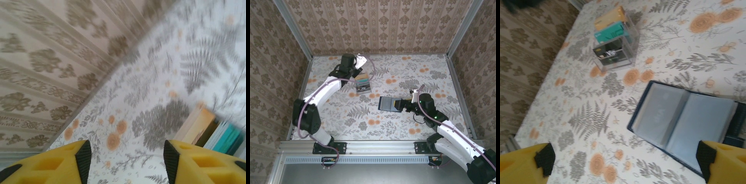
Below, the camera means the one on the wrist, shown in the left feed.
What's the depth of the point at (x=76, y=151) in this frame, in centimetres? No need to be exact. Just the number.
7
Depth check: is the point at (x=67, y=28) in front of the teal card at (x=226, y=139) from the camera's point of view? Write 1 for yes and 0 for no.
0
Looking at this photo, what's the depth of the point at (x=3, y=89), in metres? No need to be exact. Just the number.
0.35
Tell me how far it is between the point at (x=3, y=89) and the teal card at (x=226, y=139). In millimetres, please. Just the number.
453
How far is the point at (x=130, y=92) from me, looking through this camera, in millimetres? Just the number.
382
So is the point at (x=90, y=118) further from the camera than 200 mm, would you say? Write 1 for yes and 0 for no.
1
